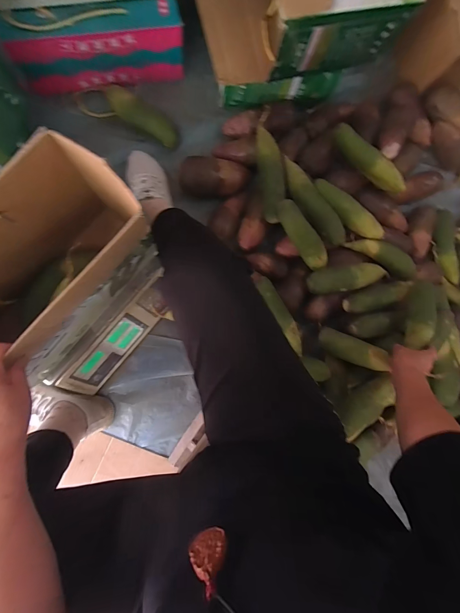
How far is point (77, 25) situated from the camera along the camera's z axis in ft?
1.825

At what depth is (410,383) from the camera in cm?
47.0

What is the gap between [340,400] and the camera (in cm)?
66.4

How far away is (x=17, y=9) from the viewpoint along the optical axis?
1.746ft

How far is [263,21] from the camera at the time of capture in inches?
23.32

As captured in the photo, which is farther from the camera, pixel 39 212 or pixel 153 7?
pixel 153 7

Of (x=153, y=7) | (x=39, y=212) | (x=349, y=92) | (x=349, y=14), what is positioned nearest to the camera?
(x=39, y=212)

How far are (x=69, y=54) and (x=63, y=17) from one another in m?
0.055

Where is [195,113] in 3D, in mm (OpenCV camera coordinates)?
(-85, -479, 730)

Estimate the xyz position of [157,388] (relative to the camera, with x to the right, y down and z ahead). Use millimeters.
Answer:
(-176, 198, 712)

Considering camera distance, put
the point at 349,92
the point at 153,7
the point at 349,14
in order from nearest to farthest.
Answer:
the point at 349,14
the point at 153,7
the point at 349,92

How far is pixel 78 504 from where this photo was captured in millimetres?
499

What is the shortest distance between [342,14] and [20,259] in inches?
26.84

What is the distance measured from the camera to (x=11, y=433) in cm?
30.3

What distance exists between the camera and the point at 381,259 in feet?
2.345

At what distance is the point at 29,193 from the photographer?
38.2 cm

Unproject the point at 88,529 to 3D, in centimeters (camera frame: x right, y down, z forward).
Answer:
(-23.9, 37.6, 49.5)

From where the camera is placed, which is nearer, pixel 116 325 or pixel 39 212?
pixel 39 212

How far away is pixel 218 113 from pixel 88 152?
520 millimetres

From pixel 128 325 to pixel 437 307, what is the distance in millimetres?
685

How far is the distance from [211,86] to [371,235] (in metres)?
0.516

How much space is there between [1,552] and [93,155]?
1.331 ft

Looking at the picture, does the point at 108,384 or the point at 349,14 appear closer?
the point at 349,14
